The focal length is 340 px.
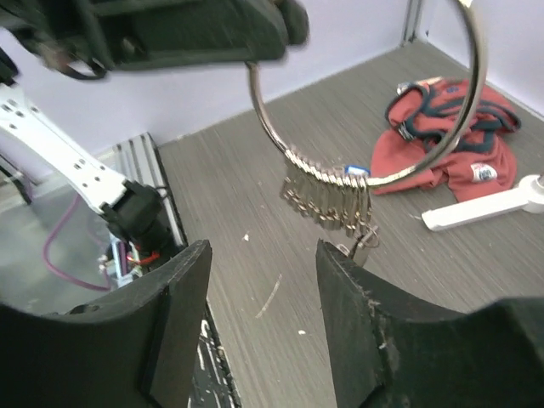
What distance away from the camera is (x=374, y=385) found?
2.98 inches

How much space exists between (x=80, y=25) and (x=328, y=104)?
670 mm

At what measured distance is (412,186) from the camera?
0.564 m

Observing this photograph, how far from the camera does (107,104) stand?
28.05 inches

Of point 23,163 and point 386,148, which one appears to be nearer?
point 386,148

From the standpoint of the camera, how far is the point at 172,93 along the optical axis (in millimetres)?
754

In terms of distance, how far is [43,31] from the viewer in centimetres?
13.2

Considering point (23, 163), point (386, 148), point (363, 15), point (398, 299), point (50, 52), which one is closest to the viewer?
point (398, 299)

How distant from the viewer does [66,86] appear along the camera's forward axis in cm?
65.4

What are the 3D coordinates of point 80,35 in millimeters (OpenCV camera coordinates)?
(-79, -73, 140)

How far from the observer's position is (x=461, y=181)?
1.823 feet

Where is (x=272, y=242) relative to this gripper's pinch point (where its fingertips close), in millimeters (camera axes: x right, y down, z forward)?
(11, 43, 430)

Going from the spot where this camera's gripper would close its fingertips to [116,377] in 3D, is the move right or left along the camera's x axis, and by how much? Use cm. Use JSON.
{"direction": "left", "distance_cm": 2.7}

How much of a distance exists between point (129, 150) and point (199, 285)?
28.11 inches

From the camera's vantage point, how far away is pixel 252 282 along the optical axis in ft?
1.785

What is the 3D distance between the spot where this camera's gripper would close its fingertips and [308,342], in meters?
0.376

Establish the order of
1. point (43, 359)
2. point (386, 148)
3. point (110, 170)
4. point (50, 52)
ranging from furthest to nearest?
point (386, 148), point (110, 170), point (50, 52), point (43, 359)

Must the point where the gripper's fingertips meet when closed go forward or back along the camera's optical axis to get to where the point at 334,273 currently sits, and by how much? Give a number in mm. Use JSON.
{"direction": "back", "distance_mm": 31}

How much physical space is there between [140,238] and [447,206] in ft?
1.682

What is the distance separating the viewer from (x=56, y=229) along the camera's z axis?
678 millimetres

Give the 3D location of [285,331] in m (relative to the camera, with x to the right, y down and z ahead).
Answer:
(0.026, 0.183, 0.491)

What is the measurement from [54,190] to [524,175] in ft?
3.080

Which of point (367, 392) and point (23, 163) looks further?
point (23, 163)

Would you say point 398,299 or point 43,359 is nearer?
point 43,359

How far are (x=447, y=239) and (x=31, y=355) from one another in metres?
0.580

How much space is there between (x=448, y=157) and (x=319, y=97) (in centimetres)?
33.0

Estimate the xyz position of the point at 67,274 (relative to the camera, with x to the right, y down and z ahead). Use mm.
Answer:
(-369, 122, 611)
